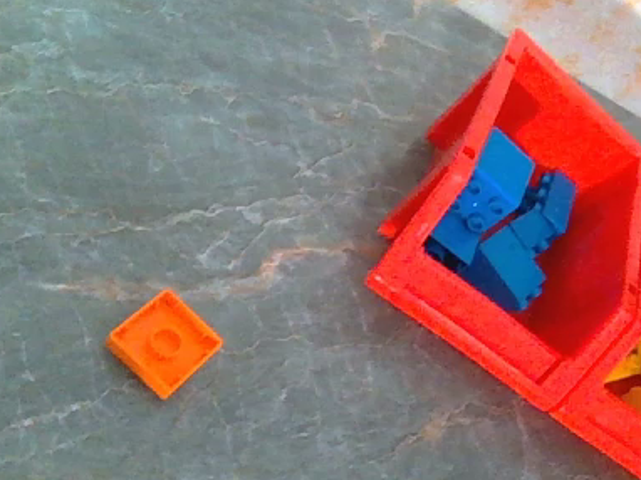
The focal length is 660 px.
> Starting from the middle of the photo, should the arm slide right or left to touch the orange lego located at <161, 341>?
left
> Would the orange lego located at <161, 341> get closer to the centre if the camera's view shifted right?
no
